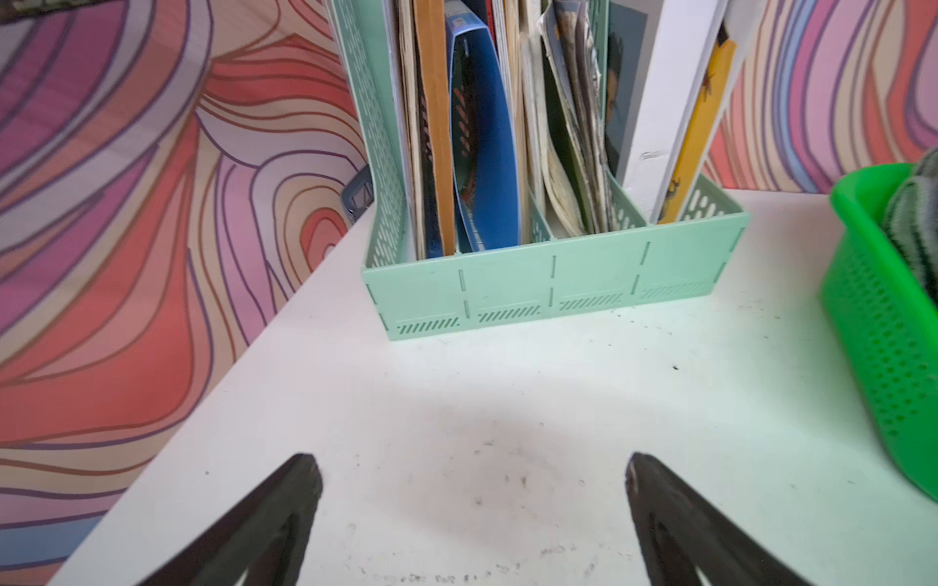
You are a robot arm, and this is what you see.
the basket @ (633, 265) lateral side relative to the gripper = right
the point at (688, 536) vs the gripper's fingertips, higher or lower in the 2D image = lower
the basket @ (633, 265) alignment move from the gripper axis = 14.5 centimetres right; 2.6 centimetres down
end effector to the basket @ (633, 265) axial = 20.4 centimetres
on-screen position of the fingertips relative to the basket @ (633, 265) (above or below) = below
